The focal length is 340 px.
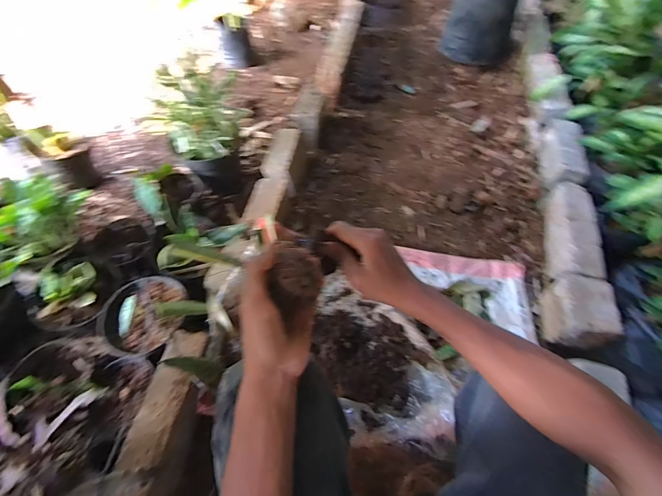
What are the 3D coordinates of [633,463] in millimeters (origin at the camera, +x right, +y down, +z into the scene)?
(260, 186, 297)

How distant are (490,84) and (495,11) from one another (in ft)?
0.959

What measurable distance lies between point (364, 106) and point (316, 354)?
3.469ft

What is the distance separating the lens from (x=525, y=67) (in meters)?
1.399

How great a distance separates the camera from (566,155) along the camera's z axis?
110.3 centimetres

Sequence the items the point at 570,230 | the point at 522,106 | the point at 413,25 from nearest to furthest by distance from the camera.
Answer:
the point at 570,230 → the point at 522,106 → the point at 413,25

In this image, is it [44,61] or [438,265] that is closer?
[438,265]

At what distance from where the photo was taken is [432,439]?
0.679 metres

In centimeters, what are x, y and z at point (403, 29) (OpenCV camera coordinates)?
(37.4, -112.8, 178.1)

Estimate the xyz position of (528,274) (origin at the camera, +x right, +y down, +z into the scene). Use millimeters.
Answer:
(562, 77, 981)

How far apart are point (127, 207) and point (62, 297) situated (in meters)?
0.437

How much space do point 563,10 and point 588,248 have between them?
1.344 metres

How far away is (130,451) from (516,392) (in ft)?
2.091

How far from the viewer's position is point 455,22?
5.119 feet

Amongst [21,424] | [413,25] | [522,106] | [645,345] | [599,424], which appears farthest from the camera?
[413,25]

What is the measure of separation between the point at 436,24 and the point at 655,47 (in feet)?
3.475

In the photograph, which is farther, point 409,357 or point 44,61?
point 44,61

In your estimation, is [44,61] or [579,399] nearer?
[579,399]

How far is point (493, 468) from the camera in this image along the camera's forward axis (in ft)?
1.339

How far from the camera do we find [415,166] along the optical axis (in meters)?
1.259

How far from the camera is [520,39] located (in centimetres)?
157.6

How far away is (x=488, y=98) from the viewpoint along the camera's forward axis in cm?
146.3

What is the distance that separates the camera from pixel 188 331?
2.465ft
